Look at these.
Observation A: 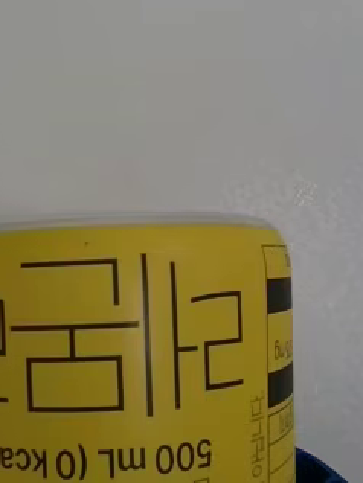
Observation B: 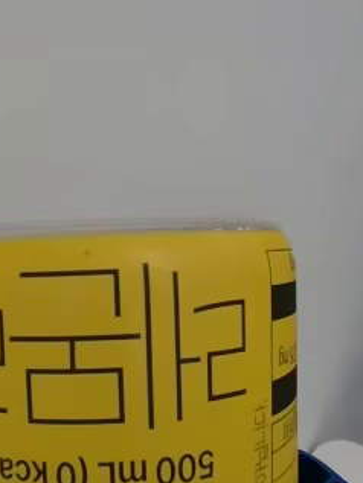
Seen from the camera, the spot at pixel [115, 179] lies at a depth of 0.293 m.
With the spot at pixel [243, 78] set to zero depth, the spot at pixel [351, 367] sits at 0.277 m.
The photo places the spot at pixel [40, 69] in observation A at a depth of 0.142 m.
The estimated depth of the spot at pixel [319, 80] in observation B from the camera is 0.417 m.
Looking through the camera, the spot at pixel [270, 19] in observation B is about 0.355 m away.
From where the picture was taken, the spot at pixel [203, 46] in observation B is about 0.316 m away.
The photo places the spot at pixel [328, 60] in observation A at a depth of 0.145 m.
